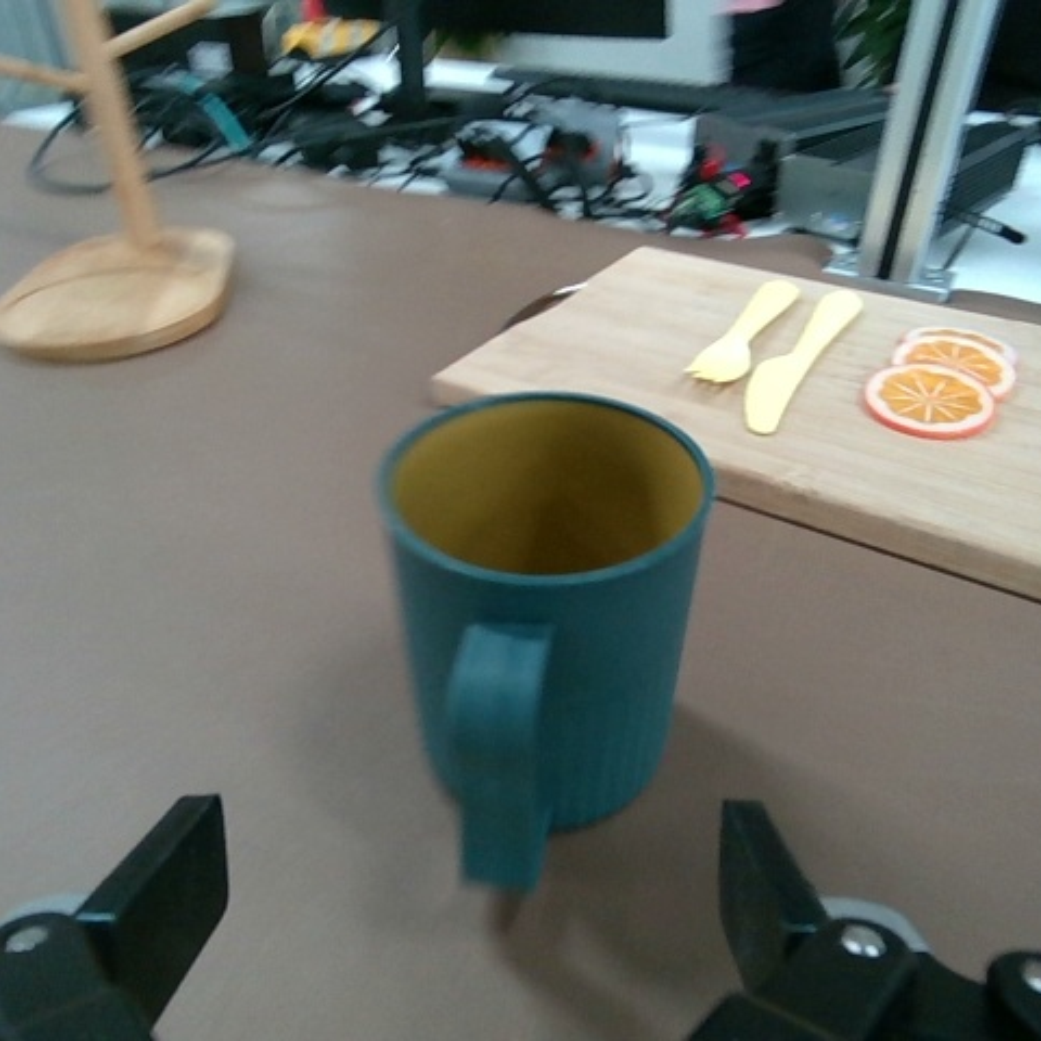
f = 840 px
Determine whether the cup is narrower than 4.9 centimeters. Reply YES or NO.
NO
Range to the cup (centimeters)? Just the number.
18.1
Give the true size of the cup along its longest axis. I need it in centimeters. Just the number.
12.1
